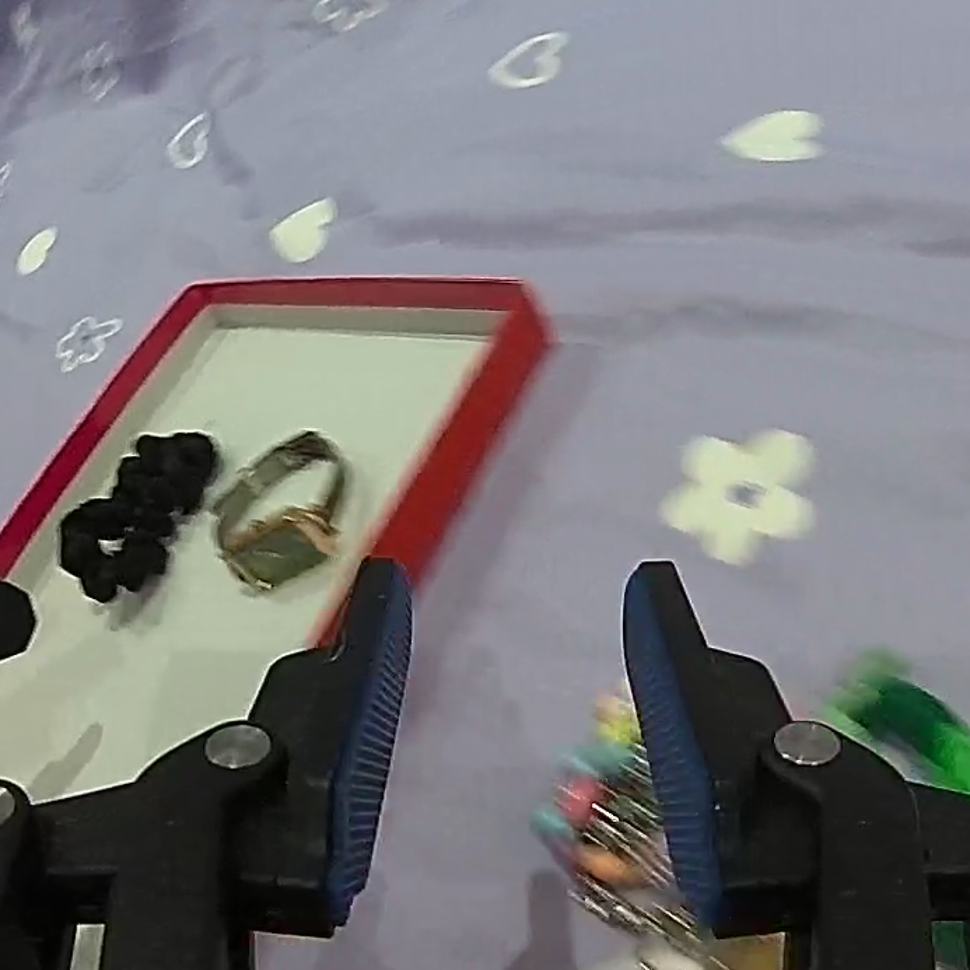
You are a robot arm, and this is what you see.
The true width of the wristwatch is 52 mm.
